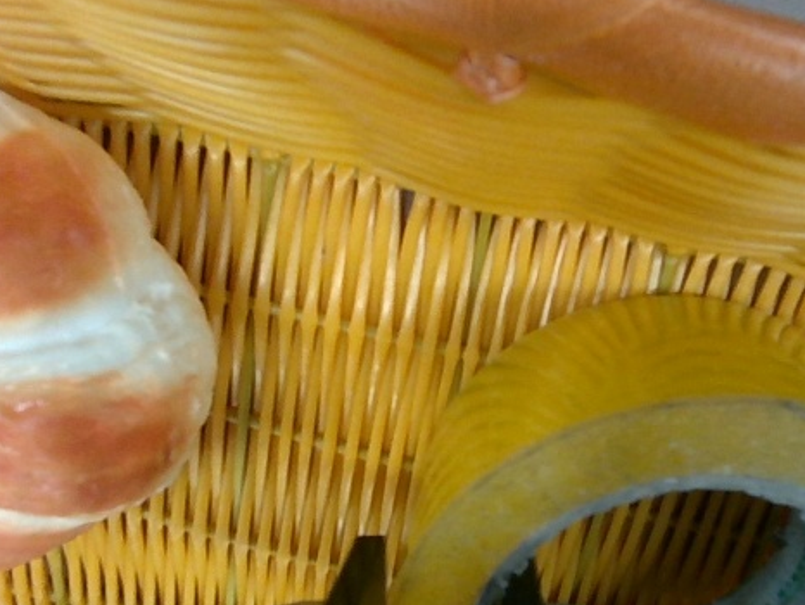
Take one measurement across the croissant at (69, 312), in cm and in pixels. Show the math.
Actual size ≈ 7.7 cm
Opposite edges: (69, 128), (69, 538)
Apparent size = 538 - 128 = 410 px
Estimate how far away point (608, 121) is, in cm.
9.1
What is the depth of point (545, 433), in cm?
11.0
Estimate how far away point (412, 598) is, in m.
0.122
